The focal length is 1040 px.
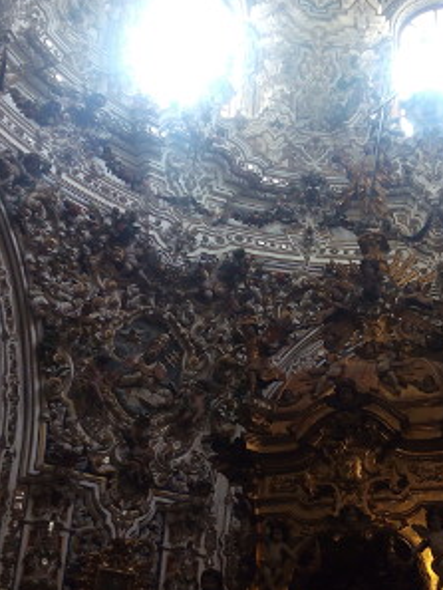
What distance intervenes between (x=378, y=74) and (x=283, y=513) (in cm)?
823

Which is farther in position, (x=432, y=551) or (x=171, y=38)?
(x=171, y=38)

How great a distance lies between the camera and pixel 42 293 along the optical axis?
12030 mm

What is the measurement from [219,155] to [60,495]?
5.07 metres

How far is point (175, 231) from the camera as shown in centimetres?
1331

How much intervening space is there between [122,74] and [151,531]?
20.1 ft

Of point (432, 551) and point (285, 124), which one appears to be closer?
point (432, 551)

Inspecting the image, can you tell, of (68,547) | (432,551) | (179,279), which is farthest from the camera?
(179,279)

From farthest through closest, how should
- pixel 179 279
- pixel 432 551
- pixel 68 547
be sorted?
pixel 179 279 > pixel 68 547 > pixel 432 551

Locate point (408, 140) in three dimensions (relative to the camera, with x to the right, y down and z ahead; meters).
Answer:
(2.55, -2.11, 14.20)

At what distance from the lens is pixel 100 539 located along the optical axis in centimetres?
1119

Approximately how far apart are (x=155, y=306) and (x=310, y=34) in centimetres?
542

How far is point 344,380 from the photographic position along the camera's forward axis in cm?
943

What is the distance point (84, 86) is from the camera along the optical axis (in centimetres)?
1327

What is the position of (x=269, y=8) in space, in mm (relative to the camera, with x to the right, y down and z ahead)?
(734, -4316, 15970)

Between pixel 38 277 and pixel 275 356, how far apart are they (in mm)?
3109

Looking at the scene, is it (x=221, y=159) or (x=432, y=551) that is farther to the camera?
(x=221, y=159)

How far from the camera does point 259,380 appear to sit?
1008 cm

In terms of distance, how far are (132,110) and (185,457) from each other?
177 inches

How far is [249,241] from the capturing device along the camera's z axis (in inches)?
539

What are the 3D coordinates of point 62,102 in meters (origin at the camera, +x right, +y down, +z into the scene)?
(-1.90, -2.31, 12.86)

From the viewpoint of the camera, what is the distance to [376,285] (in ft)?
35.8

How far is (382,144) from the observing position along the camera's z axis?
1425 cm
